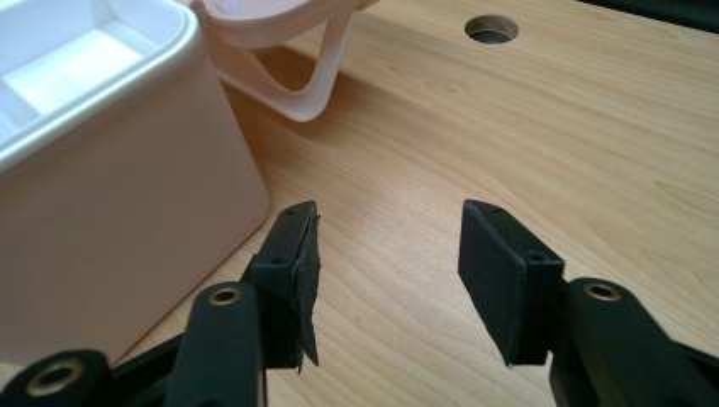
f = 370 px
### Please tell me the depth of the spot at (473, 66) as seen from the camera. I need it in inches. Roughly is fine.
around 13 inches

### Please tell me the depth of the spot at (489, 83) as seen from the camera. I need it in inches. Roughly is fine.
around 12 inches

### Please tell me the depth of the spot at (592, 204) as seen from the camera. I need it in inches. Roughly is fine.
around 9 inches

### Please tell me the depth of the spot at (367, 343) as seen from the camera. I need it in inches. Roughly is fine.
around 8 inches

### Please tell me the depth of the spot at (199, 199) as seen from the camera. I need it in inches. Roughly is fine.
around 7 inches

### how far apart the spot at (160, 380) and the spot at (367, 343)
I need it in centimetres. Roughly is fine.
around 15 centimetres

